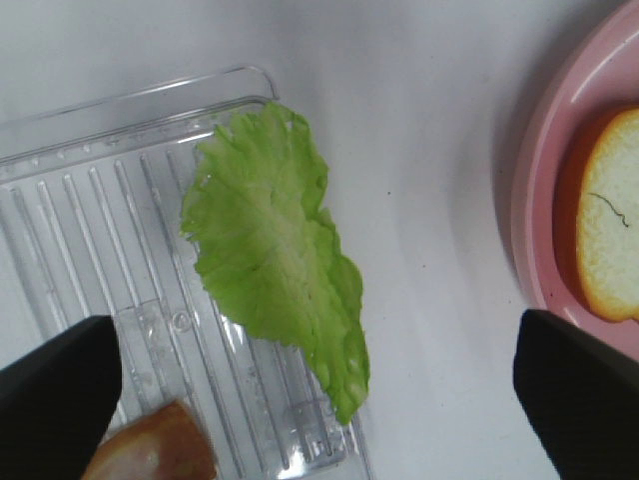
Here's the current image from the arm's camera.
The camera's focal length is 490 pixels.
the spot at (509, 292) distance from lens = 0.244 m
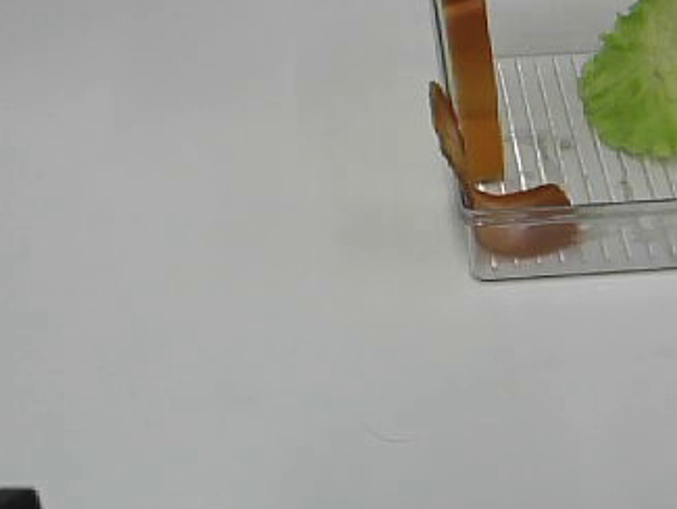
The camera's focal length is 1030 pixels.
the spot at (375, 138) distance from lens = 0.552 m
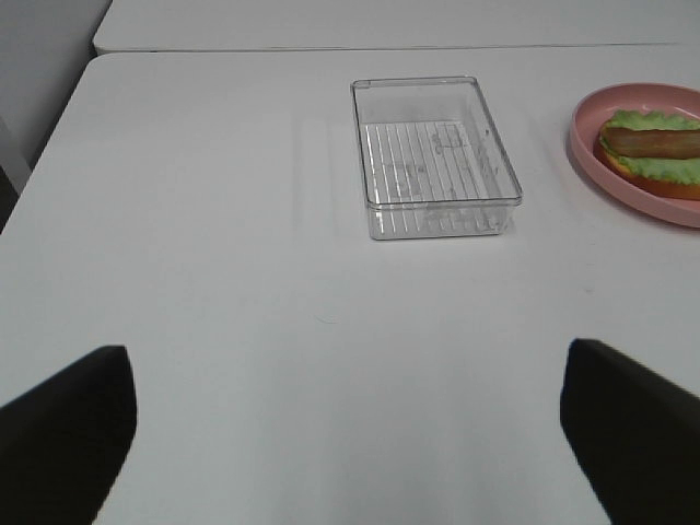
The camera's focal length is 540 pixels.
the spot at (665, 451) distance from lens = 0.087 m
